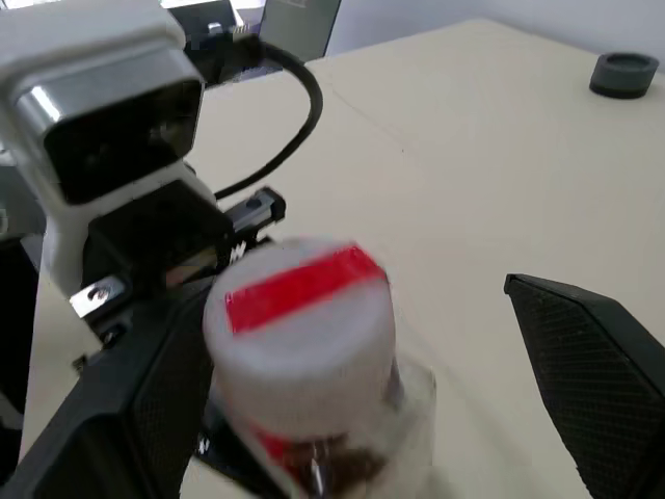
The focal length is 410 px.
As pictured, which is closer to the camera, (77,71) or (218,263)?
(77,71)

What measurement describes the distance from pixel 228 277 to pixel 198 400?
2.8 cm

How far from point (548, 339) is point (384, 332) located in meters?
0.03

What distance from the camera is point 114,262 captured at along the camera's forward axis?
0.12 meters

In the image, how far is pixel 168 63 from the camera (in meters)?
0.10

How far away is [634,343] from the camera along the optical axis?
0.07 m

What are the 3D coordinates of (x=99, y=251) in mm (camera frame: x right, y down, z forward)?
(-74, 0, 131)

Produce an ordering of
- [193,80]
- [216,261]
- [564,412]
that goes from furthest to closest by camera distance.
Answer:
1. [216,261]
2. [193,80]
3. [564,412]

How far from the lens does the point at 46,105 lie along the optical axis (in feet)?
0.29

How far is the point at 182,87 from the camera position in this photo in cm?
10.4

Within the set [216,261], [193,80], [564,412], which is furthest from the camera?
[216,261]

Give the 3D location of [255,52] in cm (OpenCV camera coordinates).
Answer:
(-2.3, -6.2, 12.8)

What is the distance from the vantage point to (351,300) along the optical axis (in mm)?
88

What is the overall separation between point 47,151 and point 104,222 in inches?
1.60

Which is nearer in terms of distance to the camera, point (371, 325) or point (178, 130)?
point (371, 325)

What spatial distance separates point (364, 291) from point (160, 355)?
0.04m

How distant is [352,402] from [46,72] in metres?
0.10

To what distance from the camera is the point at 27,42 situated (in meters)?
0.09

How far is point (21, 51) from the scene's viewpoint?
0.285 ft

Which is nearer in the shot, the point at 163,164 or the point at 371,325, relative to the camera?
the point at 371,325

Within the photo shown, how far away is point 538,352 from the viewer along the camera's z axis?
3.43 inches

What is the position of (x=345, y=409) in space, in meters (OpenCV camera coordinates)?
(0.004, 0.034, 0.087)
